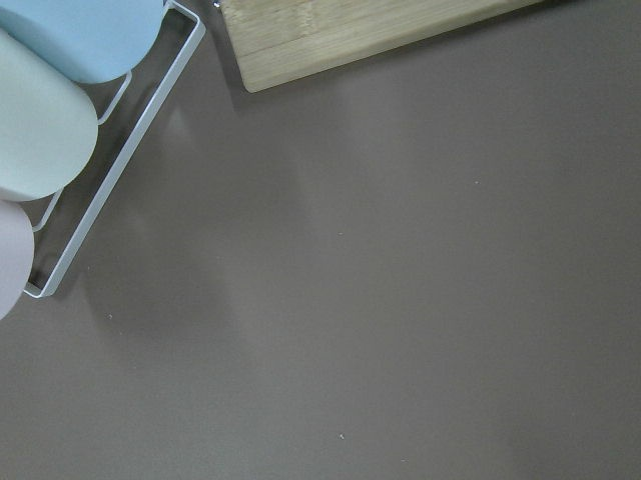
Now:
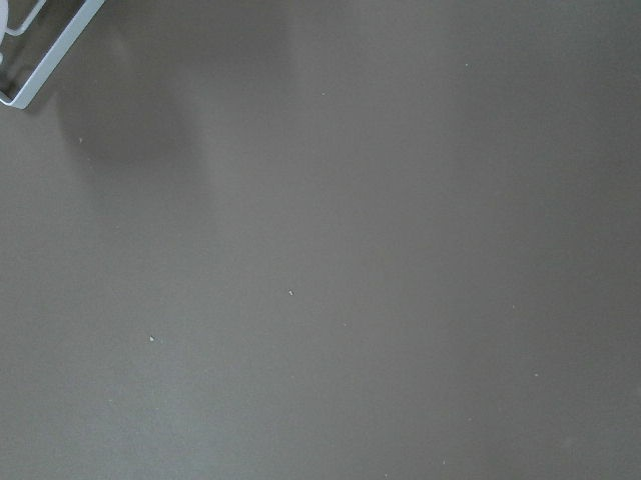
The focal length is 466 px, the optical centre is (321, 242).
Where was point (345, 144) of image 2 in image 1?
[368, 278]
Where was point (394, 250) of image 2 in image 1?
[436, 375]
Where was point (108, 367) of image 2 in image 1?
out of view
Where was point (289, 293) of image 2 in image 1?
[338, 435]
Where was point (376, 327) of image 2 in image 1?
[432, 456]
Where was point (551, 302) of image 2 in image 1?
[606, 402]
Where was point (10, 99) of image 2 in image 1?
[39, 289]
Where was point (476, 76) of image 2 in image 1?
[484, 193]
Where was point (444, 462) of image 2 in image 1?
out of view
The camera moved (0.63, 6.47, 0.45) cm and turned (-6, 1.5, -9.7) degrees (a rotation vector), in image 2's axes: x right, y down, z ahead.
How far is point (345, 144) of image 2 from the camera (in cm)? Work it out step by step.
Match in image 1: (368, 278)
Lens distortion: small
With the camera's turn undone = (368, 278) rotated by (6, -1.5, 9.7) degrees = (353, 236)
Shift in y = 236 - 144 = 92 px
Pixels from centre = 236 - 242 = -6 px
Depth = (focal length · move down - pixels from centre · move ahead) / shift = (466 · 6.47 - (-6) · 0.45) / 92 = (3015.02 - (-2.7)) / 92 = 3017.72 / 92 = 32.8 cm
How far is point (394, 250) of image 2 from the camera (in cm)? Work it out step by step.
Match in image 1: (436, 375)
Lens distortion: small
With the camera's turn undone = (436, 375) rotated by (6, -1.5, 9.7) degrees = (401, 339)
Shift in y = 339 - 250 = 89 px
Pixels from centre = 339 - 242 = 97 px
Depth = (focal length · move down - pixels from centre · move ahead) / shift = (466 · 6.47 - 97 · 0.45) / 89 = (3015.02 - 43.65) / 89 = 2971.37 / 89 = 33.4 cm
